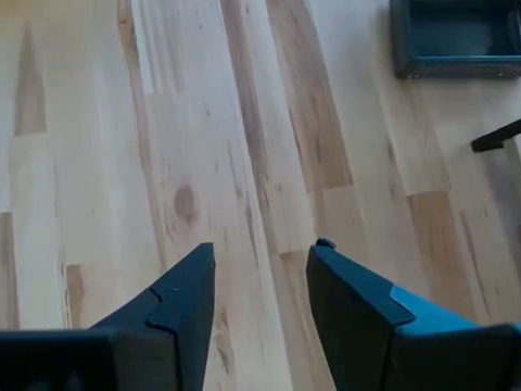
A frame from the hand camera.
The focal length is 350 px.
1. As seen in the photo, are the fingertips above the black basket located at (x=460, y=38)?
no
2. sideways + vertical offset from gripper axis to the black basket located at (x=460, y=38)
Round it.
0.21 meters right, then 0.08 meters up
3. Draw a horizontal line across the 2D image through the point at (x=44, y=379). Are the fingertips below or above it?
above
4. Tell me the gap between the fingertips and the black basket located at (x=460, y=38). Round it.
0.36 meters
